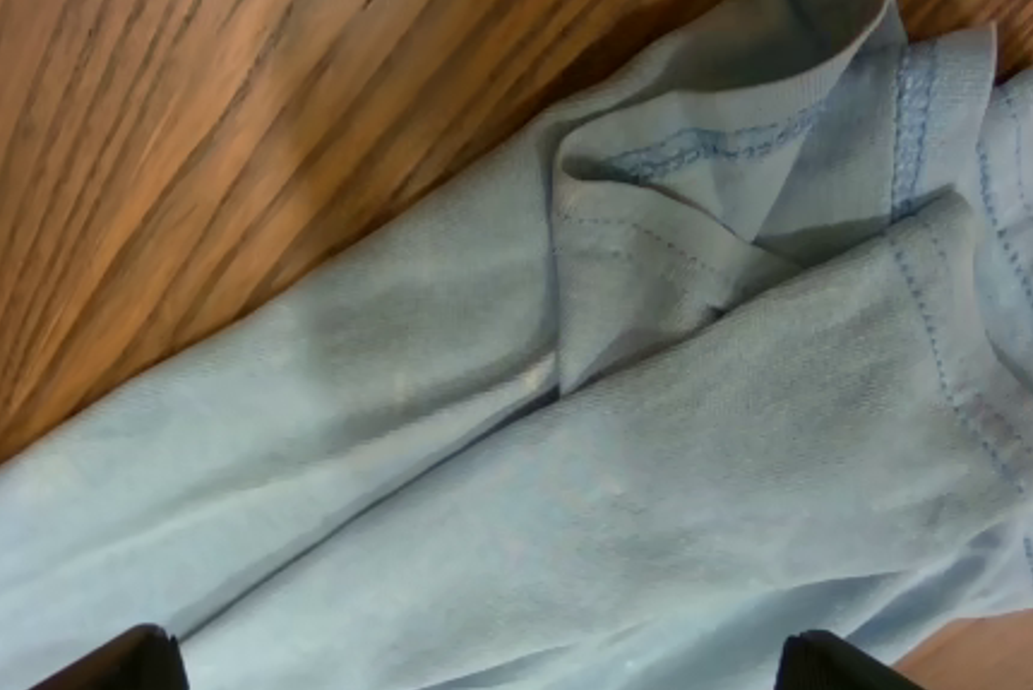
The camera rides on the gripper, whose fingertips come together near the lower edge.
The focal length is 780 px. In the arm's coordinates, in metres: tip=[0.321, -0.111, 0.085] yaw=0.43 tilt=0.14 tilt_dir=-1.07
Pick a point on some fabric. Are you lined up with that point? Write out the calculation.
Fabric: pixel (712, 390)
Spot straight below the gripper: (476, 319)
Error right in the image ≈ 0.052 m
Error up in the image ≈ -0.013 m
Image right, in the arm's axes = (cos(yaw), sin(yaw)) = (cos(0.43), sin(0.43)) = (0.909, 0.417)
Image up, in the arm's axes = (-sin(yaw), cos(yaw)) = (-0.417, 0.909)
Move = error right × image right + error up × image up = 0.052 × (0.909, 0.417) + (-0.013) × (-0.417, 0.909) = (0.053, 0.010) m
Target = tip + move = (0.321, -0.111) + (0.053, 0.010) = (0.374, -0.101) m
Distance to move = √(0.053² + 0.010²) = 0.054 m
Lined up (within 0.02 m)? 0.054 ≥ 0.02, so no
